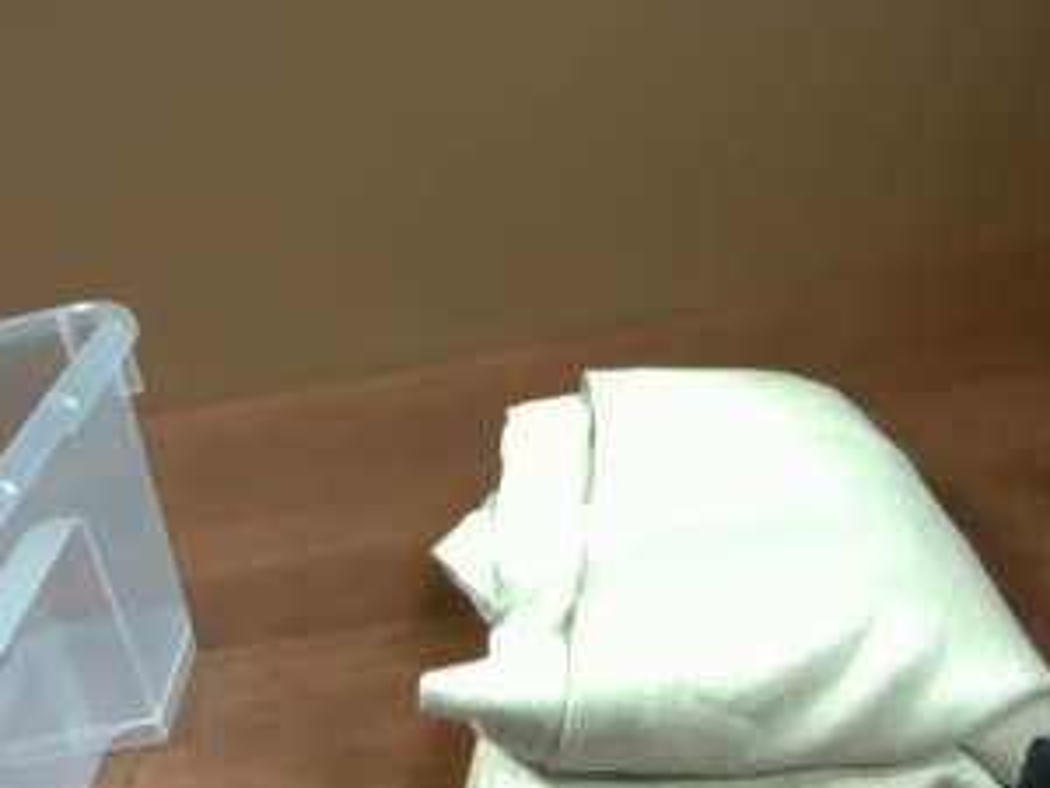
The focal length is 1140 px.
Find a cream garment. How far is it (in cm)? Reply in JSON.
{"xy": [757, 698], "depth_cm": 27.2}
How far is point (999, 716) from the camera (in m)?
0.271
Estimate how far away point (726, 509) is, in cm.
34.1
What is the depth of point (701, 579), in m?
0.306
